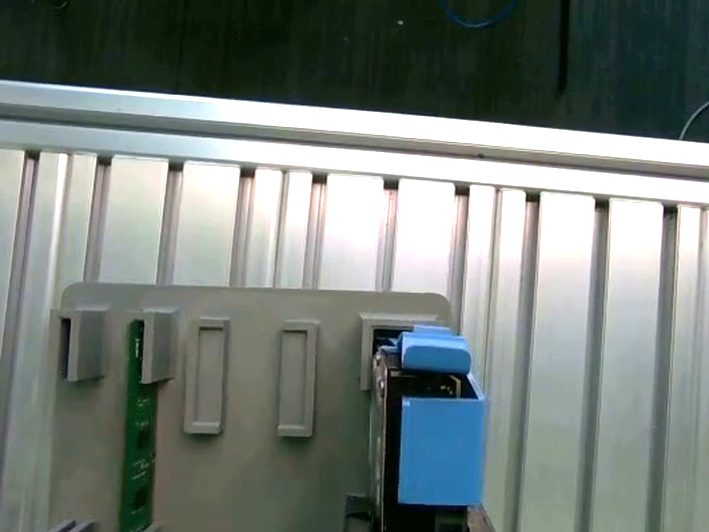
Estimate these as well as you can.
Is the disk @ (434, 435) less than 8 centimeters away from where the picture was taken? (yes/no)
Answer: no
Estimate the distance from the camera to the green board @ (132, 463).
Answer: 25.5 centimeters
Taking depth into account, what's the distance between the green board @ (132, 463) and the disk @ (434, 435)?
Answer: 19.3 centimeters
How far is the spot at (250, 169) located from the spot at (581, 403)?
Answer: 22.3 centimeters
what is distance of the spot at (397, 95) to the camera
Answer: 114.7 centimeters
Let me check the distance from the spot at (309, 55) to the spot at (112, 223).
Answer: 96.9 centimeters
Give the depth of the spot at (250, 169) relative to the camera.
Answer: 29.8 centimeters
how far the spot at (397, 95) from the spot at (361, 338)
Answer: 96.3 centimeters
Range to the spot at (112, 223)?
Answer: 29.3 centimeters
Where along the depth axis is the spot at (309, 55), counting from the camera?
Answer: 116.1 centimeters
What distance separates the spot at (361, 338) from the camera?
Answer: 27.6 centimeters
